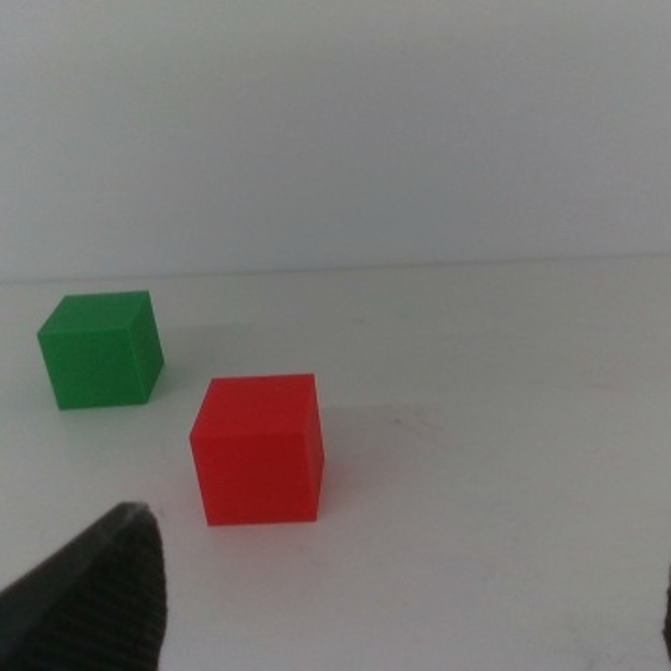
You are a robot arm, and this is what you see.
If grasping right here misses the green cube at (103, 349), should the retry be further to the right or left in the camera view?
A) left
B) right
A) left
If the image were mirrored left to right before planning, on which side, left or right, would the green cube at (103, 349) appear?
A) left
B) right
B) right
